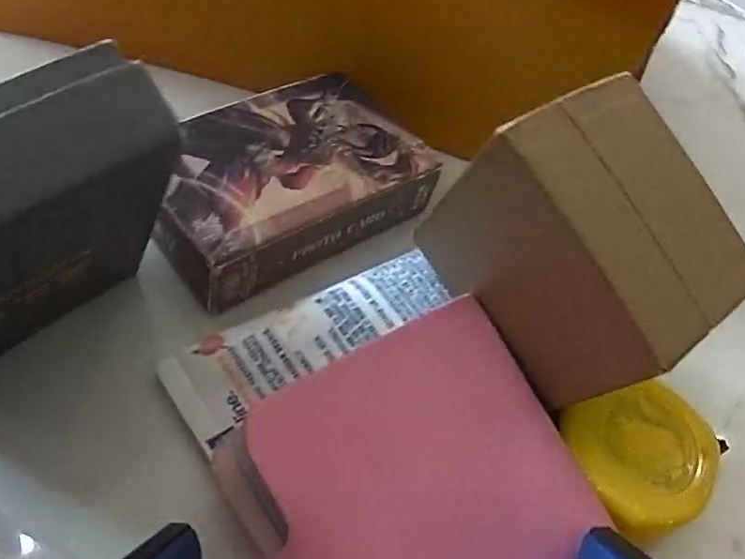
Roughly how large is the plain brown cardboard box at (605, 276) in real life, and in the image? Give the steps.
True span ~ 5.8 cm
Endpoints: (502, 128), (669, 367)
Span in pixels = sqrt((669 - 502)**2 + (367 - 128)**2) = 292 px
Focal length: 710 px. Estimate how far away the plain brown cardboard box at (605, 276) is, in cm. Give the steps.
Depth = focal length * true span / span in pixels = 710 * 5.8 / 292 = 14.1 cm
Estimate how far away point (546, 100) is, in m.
0.229
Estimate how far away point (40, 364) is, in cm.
17.5
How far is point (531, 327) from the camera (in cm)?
16.2
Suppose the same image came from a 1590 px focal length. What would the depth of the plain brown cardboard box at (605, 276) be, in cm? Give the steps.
Depth = focal length * true span / span in pixels = 1590 * 5.8 / 292 = 31.6 cm
